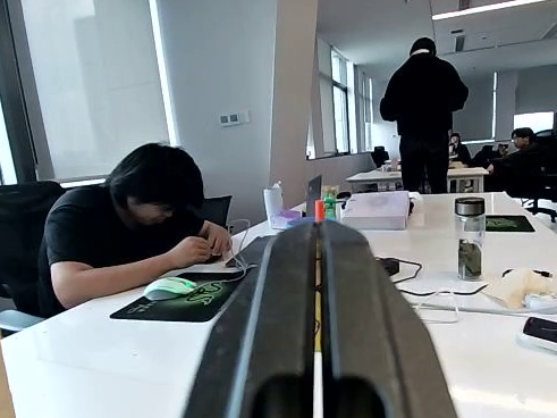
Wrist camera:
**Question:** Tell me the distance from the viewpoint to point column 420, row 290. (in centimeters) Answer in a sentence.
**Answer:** The distance from the camera to point column 420, row 290 is 71.8 cm.

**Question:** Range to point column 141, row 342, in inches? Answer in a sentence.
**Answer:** Relative to the camera, point column 141, row 342 sits at a depth of 25.5 in.

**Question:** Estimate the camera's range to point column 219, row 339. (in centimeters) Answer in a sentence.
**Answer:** Seen from the camera, point column 219, row 339 lies at a depth of 6.2 cm.

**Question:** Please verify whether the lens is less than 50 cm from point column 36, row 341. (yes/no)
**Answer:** No

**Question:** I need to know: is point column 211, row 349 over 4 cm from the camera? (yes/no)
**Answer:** Yes

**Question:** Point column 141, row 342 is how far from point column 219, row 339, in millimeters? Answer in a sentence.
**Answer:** The distance of point column 219, row 339 from point column 141, row 342 is about 670 mm.

